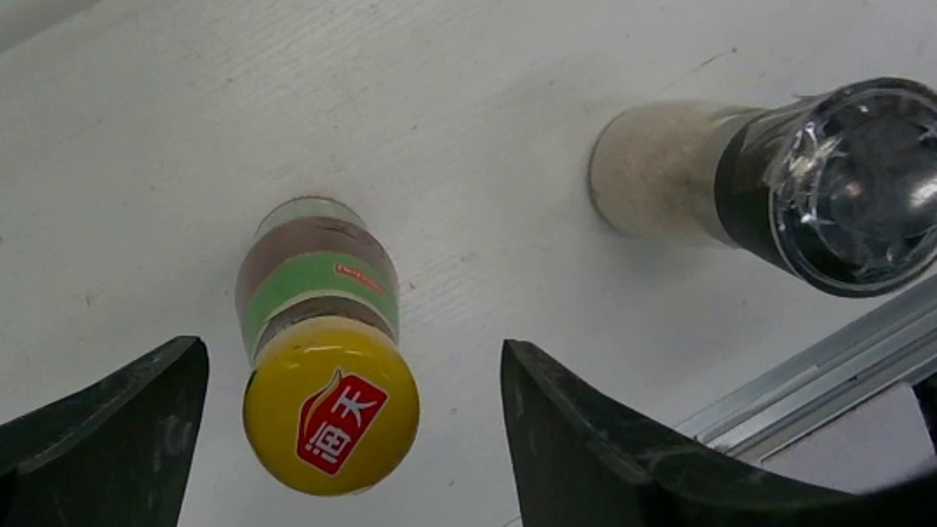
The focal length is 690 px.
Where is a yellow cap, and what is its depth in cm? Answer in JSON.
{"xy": [331, 395], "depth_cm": 12.4}
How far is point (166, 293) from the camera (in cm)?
30.5
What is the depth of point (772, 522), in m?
0.04
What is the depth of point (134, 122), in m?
0.29
